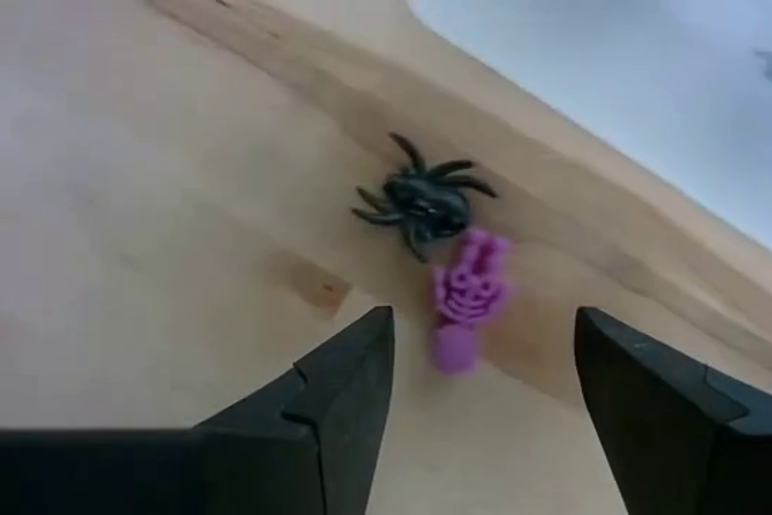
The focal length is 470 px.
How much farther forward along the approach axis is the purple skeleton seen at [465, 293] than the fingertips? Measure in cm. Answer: Looks like 0.6 centimeters.
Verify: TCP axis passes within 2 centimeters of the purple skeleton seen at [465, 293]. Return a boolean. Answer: true
